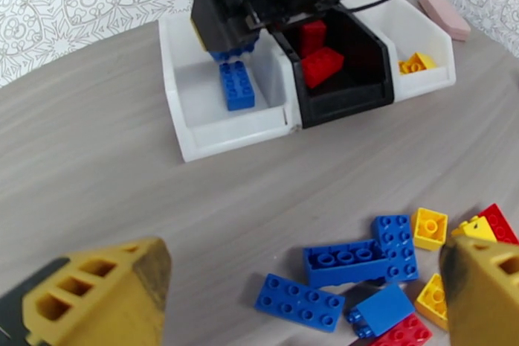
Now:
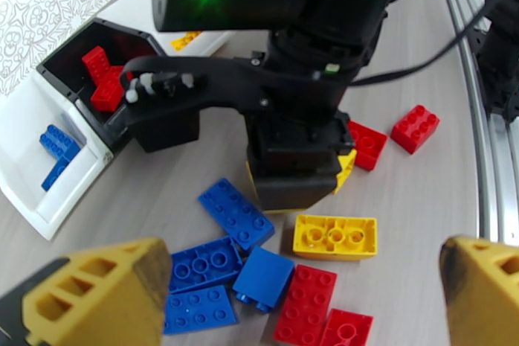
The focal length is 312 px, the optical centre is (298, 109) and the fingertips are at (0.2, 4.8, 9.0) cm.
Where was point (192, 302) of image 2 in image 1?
[310, 298]
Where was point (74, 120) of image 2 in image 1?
[284, 78]
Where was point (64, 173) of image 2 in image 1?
[244, 117]
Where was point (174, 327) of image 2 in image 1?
[276, 310]
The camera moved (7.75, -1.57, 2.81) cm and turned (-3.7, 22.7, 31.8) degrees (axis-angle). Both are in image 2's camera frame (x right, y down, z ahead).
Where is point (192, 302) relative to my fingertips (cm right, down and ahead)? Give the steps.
Same point in image 1: (310, 298)
Lens distortion: too large to triangulate
Depth by eye ≈ 18.1 cm
Right of the camera ≈ -7.7 cm
Down from the camera ≈ 14.0 cm
From the fingertips = (right, down, depth) - fingertips = (-7.7, 14.0, 18.1) - (0.2, 4.8, 9.0) = (-7.9, 9.2, 9.1) cm
Is that point where the fingertips would close? no
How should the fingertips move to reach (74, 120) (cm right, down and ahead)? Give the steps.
Same point in image 1: (284, 78)
Lens distortion: too large to triangulate
Depth by eye ≈ 23.6 cm
Right of the camera ≈ -21.6 cm
Down from the camera ≈ 1.1 cm
From the fingertips = (right, down, depth) - fingertips = (-21.6, 1.1, 23.6) - (0.2, 4.8, 9.0) = (-21.8, -3.7, 14.6) cm
Is that point where the fingertips would close? no
